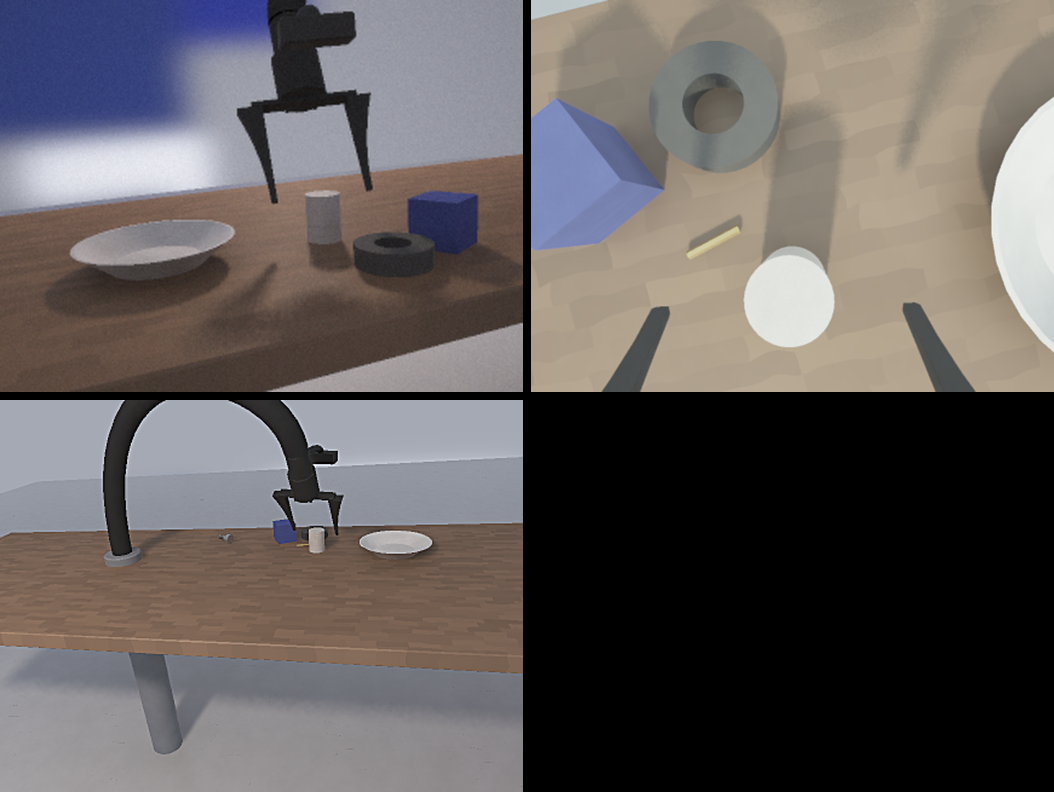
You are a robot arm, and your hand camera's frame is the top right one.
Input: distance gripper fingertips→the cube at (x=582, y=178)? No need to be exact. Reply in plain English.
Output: 10 cm in a straight line.
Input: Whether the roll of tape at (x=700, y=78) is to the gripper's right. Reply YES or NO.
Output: NO
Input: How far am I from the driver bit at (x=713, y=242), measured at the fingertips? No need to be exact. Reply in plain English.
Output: Around 6 cm, I'd say.
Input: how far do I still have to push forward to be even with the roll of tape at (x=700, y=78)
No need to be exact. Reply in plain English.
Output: Something like 8 cm.
